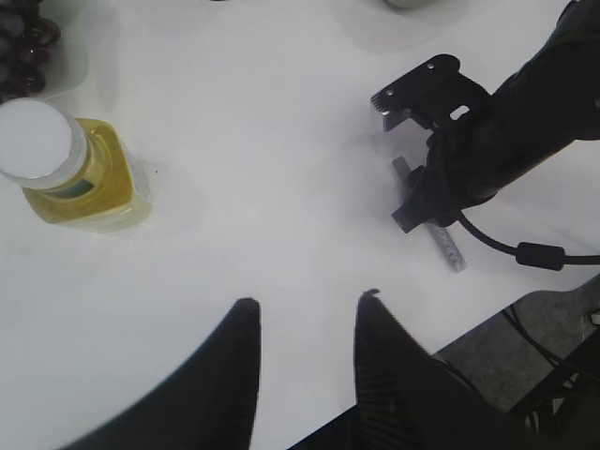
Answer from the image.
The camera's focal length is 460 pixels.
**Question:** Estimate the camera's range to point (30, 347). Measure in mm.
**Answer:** The depth is 385 mm.

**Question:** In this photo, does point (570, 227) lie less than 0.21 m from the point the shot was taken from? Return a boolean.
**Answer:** false

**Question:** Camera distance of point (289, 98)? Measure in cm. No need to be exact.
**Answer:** Around 45 cm.

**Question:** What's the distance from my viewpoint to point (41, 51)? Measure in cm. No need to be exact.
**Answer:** 35 cm or so.

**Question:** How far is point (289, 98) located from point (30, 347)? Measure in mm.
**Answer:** My estimate is 314 mm.

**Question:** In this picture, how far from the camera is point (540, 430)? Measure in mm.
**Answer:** 507 mm.

